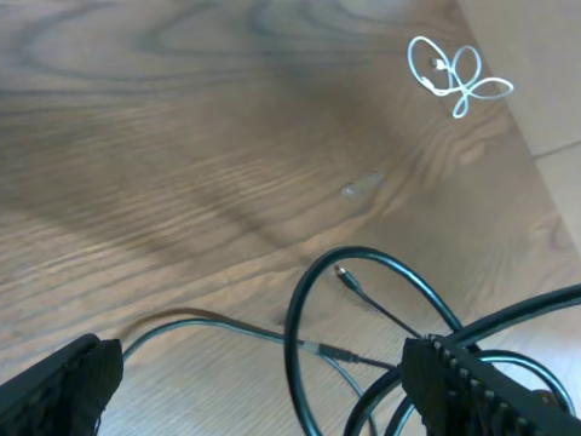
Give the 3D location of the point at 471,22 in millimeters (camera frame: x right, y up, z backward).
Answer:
(350, 380, -784)

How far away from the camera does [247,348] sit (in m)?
0.33

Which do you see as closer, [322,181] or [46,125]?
[46,125]

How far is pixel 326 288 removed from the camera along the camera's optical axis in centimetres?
39.5

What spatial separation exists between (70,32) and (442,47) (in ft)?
2.00

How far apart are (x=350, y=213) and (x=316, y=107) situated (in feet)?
0.43

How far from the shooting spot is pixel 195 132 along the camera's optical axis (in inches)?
13.87

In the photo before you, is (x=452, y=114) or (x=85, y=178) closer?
(x=85, y=178)

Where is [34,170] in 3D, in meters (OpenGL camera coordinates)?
(-0.180, 0.034, -0.264)

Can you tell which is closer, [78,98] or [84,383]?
[84,383]

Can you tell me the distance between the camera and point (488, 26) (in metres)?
0.77

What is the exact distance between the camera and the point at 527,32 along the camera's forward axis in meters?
0.73

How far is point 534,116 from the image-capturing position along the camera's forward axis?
77.2 cm

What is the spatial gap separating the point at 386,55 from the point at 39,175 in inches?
19.47

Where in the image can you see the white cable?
(455, 79)

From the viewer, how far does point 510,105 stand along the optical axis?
794mm

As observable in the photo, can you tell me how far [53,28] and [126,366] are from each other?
267 millimetres

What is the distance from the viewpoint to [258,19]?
17.35 inches
